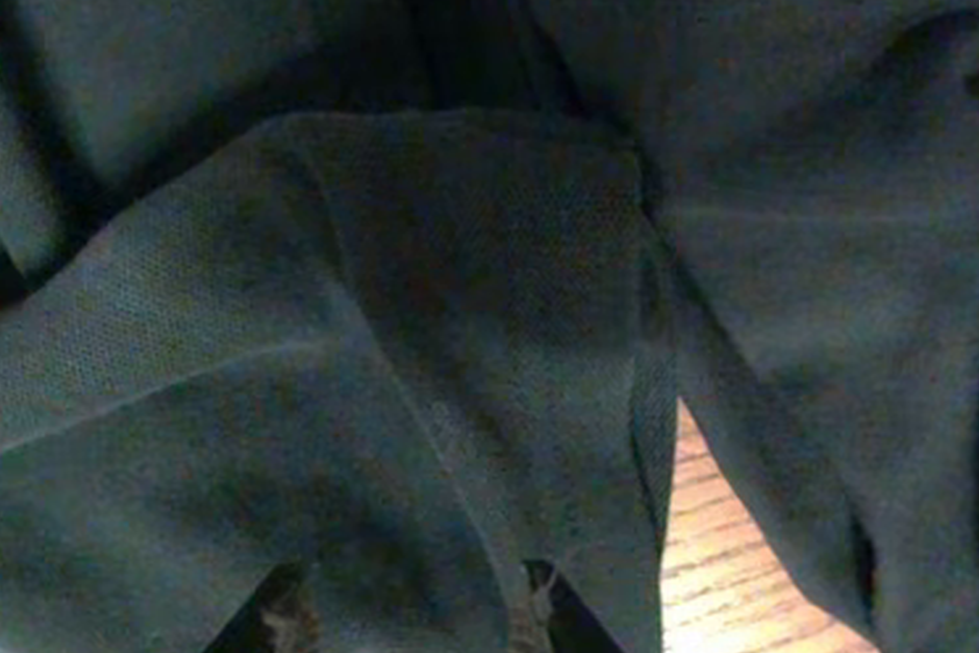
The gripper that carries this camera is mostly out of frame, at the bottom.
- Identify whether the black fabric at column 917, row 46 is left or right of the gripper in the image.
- right
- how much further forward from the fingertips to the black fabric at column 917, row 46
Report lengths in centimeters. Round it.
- 5 cm
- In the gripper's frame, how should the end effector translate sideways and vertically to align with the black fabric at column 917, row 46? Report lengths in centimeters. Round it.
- 7 cm right, 6 cm up
